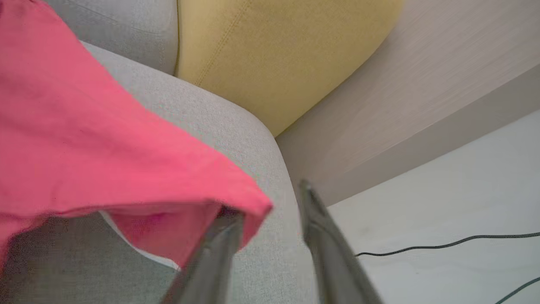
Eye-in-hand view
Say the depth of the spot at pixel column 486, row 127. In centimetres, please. 46.0 cm
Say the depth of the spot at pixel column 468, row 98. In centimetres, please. 35.1 cm
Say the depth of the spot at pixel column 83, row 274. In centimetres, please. 13.0 cm
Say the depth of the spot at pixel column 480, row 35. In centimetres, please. 34.8 cm
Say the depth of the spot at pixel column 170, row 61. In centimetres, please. 44.1 cm
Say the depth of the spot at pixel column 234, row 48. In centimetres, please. 38.4 cm
